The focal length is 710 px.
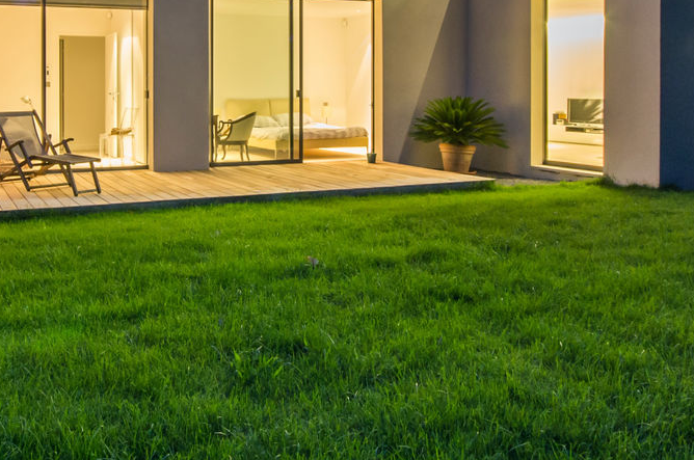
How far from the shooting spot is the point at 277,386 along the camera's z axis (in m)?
2.78

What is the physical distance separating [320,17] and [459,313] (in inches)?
286

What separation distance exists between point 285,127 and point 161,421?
26.2 feet

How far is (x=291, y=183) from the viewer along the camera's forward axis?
828cm

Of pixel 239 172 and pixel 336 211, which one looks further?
pixel 239 172

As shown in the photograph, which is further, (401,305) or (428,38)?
(428,38)

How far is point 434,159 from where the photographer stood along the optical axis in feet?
35.2

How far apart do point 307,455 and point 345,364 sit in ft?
2.47

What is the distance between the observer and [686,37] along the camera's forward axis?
8.41m

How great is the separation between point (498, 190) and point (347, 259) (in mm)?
4133

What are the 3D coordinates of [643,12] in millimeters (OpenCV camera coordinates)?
(3362, -2534, 8336)

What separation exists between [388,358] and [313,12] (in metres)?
7.84

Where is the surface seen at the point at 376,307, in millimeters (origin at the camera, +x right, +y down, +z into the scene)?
(128, 372, 3799)

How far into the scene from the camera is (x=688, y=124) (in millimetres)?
8616

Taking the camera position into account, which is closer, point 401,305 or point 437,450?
point 437,450

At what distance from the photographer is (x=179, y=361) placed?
2964 mm

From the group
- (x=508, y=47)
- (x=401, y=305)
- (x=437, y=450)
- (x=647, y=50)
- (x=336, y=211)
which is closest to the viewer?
(x=437, y=450)

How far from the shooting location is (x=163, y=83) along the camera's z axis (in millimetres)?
8833

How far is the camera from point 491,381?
113 inches

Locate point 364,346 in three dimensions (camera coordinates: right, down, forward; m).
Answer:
(0.05, 0.48, 3.25)

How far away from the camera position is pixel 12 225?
591 cm

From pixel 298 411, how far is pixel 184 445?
432 mm

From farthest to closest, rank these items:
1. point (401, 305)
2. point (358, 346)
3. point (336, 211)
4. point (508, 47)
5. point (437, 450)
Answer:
point (508, 47)
point (336, 211)
point (401, 305)
point (358, 346)
point (437, 450)
